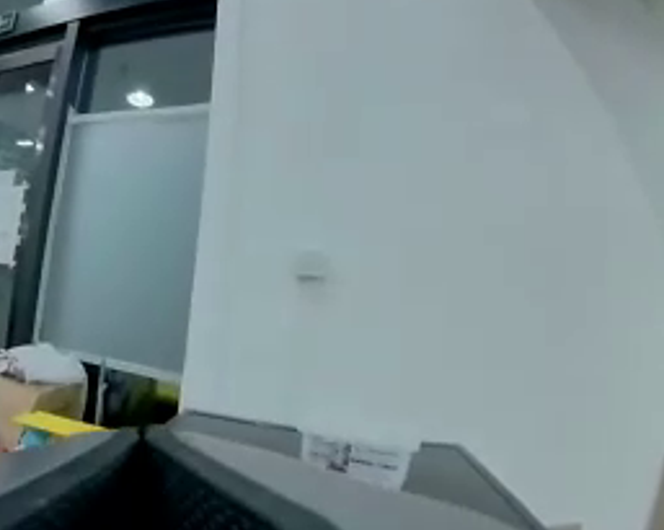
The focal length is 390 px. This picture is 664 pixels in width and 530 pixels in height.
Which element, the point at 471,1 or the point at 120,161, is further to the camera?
the point at 120,161

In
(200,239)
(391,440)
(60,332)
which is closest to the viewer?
(391,440)

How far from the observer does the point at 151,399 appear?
67.27 inches

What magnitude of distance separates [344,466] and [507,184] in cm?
107.7

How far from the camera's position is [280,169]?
4.235 feet

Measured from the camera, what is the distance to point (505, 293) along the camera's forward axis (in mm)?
1282

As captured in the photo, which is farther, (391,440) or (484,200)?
(484,200)

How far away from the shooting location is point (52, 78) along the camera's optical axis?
5.056ft

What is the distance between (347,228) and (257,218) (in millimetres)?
291

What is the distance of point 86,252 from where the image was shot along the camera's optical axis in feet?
5.153

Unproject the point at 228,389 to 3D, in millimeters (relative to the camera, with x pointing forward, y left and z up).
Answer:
(1220, 311, -407)

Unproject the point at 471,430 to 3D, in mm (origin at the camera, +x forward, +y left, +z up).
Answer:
(1241, -449, -493)

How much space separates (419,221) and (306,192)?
1.202 feet

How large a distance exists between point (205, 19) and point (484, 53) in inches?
51.98

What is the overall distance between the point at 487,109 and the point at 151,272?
1.449 meters

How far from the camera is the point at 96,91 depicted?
1.696m

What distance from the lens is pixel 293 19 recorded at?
1344 millimetres

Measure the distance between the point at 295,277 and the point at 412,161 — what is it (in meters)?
0.527

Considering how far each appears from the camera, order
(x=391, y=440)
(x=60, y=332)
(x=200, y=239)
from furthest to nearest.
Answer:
1. (x=60, y=332)
2. (x=200, y=239)
3. (x=391, y=440)

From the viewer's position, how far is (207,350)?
47.70 inches

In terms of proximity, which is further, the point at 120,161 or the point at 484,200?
the point at 120,161

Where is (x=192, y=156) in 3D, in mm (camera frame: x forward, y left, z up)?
(1649, 603, 498)

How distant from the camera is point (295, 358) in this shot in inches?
48.94
